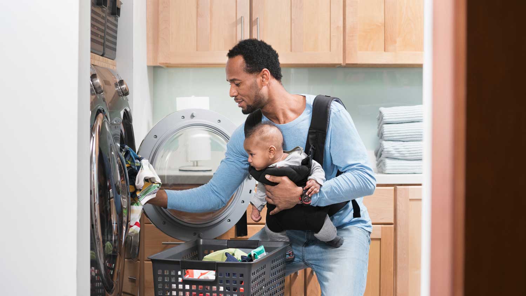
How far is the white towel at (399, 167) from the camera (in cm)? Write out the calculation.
Edge pixels: (376, 165), (422, 166)
Physical span: about 25.6 cm
Apparent span = sqrt((422 - 376)^2 + (166 - 165)^2) = 46 px
Focal length: about 430 px
Distance from the camera = focal length * physical span / apparent span = 430 * 25.6 / 46 = 239.3 cm
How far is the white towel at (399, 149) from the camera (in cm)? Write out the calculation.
Edge pixels: (376, 150), (423, 150)
Physical span: about 25.7 cm
Apparent span = 423 - 376 = 47 px
Distance from the camera = focal length * physical span / apparent span = 430 * 25.7 / 47 = 235.1 cm
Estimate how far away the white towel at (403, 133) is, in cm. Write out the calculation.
Edge pixels: (378, 133), (423, 131)
Physical span: about 25.3 cm
Apparent span = sqrt((423 - 378)^2 + (133 - 131)^2) = 45 px
Distance from the camera = focal length * physical span / apparent span = 430 * 25.3 / 45 = 241.8 cm
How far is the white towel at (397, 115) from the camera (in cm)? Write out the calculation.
Edge pixels: (377, 117), (423, 114)
Physical span: about 26.1 cm
Apparent span = sqrt((423 - 377)^2 + (117 - 114)^2) = 46 px
Distance from the camera = focal length * physical span / apparent span = 430 * 26.1 / 46 = 244.0 cm
